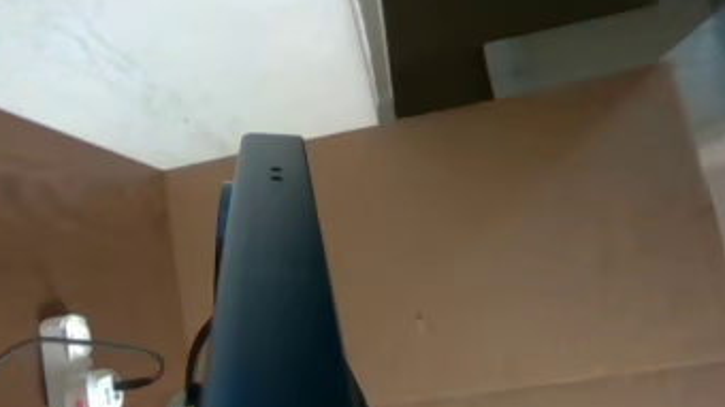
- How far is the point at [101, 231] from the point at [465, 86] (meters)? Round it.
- Roughly 0.57 meters in a straight line.
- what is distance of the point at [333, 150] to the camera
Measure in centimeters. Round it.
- Maybe 106 centimeters.
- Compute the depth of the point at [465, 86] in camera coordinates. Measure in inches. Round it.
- About 42 inches.
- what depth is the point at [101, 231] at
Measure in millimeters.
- It's about 822 millimeters away.
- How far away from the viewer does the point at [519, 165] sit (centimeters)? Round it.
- It's about 102 centimeters away.
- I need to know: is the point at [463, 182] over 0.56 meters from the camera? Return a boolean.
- True
